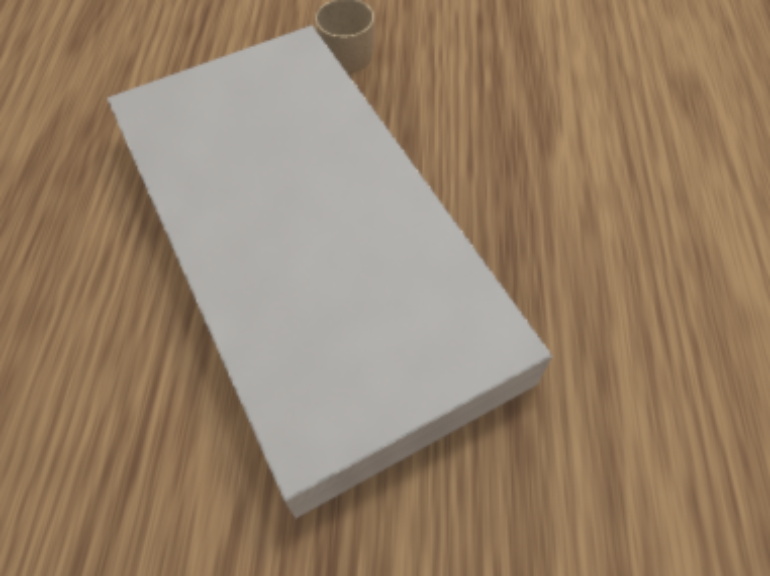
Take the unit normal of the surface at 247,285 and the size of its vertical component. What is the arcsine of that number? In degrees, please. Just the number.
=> 90
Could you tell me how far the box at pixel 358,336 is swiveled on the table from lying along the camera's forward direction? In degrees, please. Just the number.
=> 28
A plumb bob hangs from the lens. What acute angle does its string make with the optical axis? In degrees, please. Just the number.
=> 29
